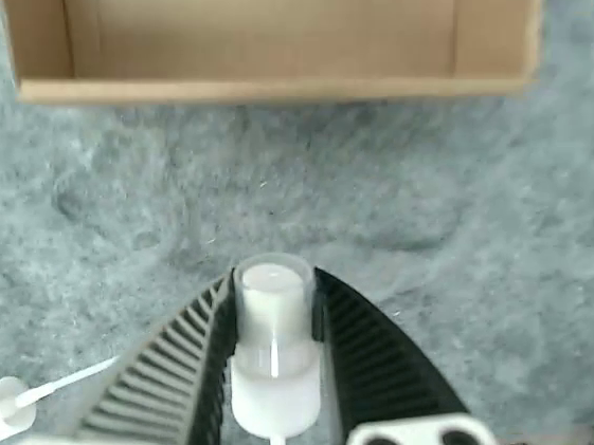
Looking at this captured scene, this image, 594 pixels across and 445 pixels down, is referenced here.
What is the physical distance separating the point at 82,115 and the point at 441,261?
6.62 inches

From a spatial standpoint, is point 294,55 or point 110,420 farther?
point 294,55

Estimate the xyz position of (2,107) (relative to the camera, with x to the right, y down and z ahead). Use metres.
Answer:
(-0.116, -0.045, 0.191)

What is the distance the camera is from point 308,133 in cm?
20.7

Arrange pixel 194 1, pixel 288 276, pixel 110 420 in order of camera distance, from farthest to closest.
pixel 194 1, pixel 288 276, pixel 110 420

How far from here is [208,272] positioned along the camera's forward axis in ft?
0.690

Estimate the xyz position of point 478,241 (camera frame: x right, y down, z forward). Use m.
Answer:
(0.085, 0.009, 0.225)

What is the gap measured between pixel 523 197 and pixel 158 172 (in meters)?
0.167

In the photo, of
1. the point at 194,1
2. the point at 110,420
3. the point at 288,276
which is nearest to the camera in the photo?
the point at 110,420

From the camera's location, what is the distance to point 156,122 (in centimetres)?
19.8

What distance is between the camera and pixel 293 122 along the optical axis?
8.07 inches

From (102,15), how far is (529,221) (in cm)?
20.6

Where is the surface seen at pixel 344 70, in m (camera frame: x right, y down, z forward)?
(0.020, -0.063, 0.200)

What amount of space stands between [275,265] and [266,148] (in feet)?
0.288

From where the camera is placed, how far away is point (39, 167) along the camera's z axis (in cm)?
19.6

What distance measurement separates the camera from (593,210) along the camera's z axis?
0.755 ft

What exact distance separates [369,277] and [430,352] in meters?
0.050

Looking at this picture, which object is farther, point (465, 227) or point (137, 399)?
point (465, 227)

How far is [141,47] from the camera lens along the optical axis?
192 millimetres

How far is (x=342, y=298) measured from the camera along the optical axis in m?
0.120

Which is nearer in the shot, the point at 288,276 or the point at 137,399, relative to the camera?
the point at 137,399

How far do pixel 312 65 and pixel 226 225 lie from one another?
7.7cm

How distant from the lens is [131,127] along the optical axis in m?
0.197
